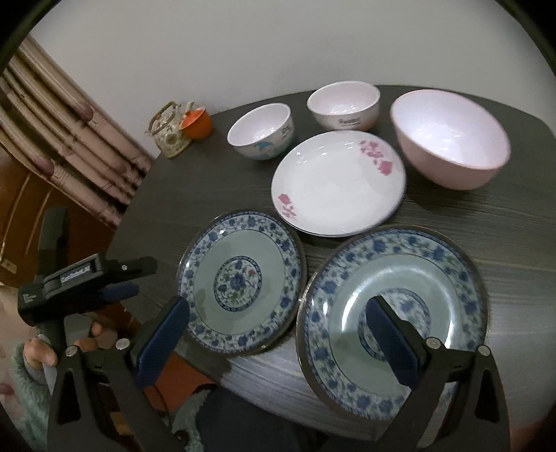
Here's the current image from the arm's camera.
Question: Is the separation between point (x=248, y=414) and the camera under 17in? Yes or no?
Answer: yes

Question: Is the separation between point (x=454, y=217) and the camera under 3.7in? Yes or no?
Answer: no

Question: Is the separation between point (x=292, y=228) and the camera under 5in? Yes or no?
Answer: no

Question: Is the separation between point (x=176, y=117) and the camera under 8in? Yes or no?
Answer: no

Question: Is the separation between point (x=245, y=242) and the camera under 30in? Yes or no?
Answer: yes

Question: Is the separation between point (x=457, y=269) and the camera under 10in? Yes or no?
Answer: yes

